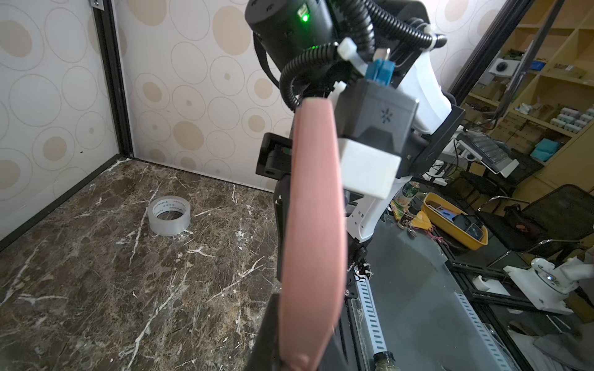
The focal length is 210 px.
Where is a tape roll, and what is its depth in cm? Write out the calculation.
Location: (168, 202)
Edges: (169, 195), (169, 235)
Apparent size = 235 − 195 = 40 px
Real size ≈ 10.4 cm
Distance = focal length × real size / apparent size = 210 × 10.4 / 40 = 54.6 cm
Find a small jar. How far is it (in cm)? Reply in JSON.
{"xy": [380, 356], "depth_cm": 44.3}
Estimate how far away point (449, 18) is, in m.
0.56
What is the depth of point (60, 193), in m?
0.55
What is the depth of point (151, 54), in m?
0.60
